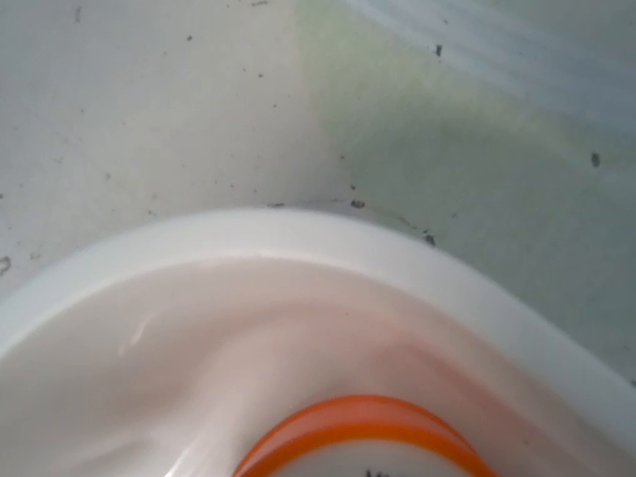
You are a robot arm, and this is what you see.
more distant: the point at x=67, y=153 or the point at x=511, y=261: the point at x=67, y=153
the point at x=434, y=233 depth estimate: 11.3 cm
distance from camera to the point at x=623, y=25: 11.5 cm
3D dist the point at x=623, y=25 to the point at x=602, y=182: 4.3 cm
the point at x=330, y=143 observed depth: 12.2 cm
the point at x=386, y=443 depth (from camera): 6.9 cm
